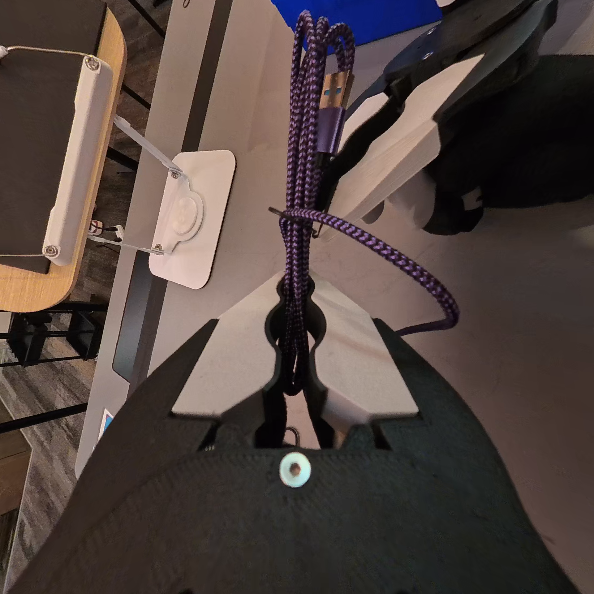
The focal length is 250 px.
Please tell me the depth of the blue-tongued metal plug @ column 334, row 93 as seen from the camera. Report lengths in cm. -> Approx. 9.8cm.
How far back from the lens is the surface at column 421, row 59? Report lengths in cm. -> Approx. 13.3cm.
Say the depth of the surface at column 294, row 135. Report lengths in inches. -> Approx. 4.0in.
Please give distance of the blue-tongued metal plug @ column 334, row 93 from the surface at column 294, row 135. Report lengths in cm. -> Approx. 2.2cm.
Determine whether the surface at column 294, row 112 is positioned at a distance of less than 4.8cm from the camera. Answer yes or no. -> No.
